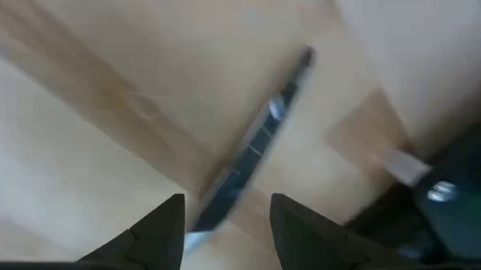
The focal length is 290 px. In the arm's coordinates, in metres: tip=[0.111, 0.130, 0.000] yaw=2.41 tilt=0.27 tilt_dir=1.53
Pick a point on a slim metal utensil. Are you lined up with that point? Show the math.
Slim metal utensil: pixel (256, 159)
Going straight down, the gripper lands at: (216, 171)
Gap right in the picture: about 0.018 m
Gap up in the picture: about 0.004 m
Picture right, in the arm's axes = (cos(yaw), sin(yaw)) = (cos(2.41), sin(2.41)) = (-0.744, 0.668)
Picture up, in the arm's axes = (-sin(yaw), cos(yaw)) = (-0.668, -0.744)
Move = gap right * picture right + gap up * picture up = 0.018 * (-0.744, 0.668) + 0.004 * (-0.668, -0.744) = (-0.016, 0.009) m
New position = tip + move = (0.111, 0.130) + (-0.016, 0.009) = (0.095, 0.139) m
Length of the move = sqrt((-0.016)^2 + 0.009^2) = 0.018 m
Lined up (within 0.02 m)? 0.018 < 0.02, so yes
